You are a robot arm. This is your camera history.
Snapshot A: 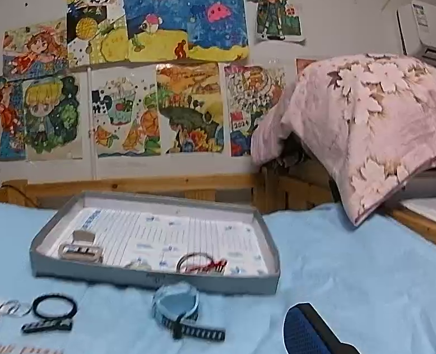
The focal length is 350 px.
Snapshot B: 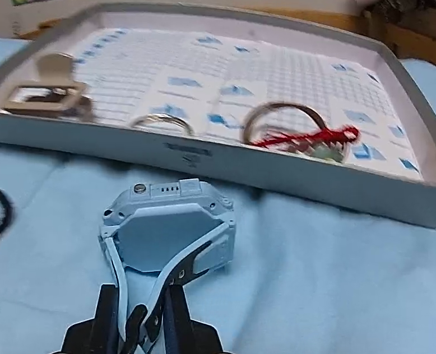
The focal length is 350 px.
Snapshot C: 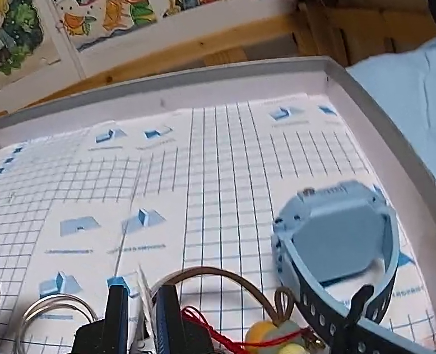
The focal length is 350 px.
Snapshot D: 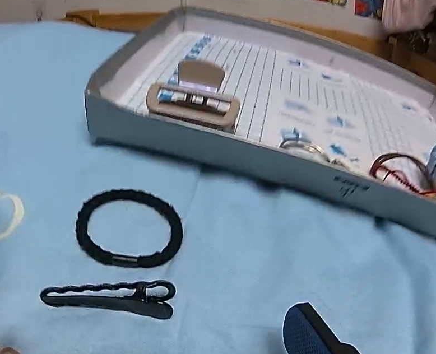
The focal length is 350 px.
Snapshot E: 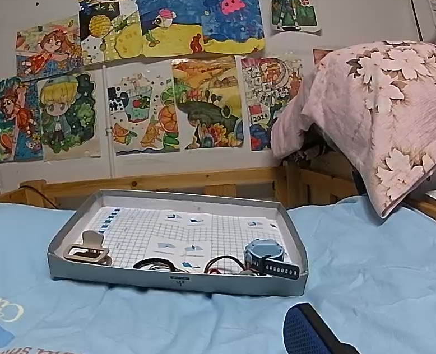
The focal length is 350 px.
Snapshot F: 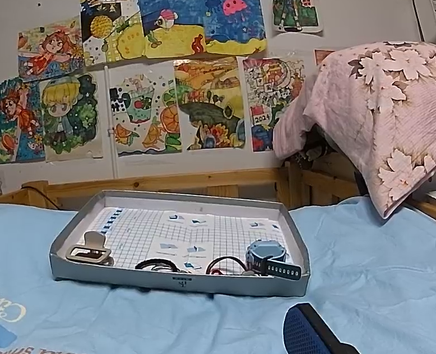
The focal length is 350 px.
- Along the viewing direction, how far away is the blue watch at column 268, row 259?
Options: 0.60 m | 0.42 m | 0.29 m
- 0.42 m
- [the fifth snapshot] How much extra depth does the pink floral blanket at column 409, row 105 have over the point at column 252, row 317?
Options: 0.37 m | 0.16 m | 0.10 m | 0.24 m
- 0.24 m
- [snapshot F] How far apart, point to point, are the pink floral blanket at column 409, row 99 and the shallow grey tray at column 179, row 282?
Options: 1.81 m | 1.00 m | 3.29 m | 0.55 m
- 0.55 m
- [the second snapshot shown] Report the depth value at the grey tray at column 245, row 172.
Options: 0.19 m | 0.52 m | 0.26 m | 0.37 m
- 0.19 m
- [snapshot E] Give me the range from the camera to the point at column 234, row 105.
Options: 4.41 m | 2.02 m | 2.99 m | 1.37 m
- 1.37 m
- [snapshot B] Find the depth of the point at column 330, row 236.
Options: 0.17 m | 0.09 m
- 0.17 m
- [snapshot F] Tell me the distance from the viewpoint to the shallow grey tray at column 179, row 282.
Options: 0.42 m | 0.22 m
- 0.42 m
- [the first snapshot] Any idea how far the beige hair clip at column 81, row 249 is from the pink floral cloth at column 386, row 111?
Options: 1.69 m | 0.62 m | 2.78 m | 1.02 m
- 0.62 m
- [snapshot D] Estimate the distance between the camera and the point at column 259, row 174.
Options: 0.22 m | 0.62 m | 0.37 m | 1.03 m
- 0.22 m
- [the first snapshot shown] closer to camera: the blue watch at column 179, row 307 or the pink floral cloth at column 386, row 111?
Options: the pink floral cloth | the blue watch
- the blue watch
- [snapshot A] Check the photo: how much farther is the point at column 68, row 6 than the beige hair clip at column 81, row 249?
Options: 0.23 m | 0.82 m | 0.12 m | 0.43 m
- 0.82 m
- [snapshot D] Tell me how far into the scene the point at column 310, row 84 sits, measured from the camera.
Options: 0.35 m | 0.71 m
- 0.35 m
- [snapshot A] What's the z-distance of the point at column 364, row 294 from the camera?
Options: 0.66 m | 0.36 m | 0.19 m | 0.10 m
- 0.36 m
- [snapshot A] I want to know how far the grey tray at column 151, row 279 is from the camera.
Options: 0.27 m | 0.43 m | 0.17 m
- 0.43 m
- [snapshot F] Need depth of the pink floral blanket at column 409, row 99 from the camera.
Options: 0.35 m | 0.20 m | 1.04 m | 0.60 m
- 0.60 m
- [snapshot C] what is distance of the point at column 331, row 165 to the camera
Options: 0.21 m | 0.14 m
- 0.21 m
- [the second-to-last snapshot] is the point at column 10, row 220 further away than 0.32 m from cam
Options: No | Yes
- Yes
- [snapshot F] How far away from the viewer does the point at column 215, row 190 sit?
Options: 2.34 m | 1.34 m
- 1.34 m
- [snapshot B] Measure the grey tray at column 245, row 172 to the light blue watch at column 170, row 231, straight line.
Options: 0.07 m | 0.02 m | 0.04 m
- 0.07 m
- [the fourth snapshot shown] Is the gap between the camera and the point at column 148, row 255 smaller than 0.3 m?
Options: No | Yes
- Yes
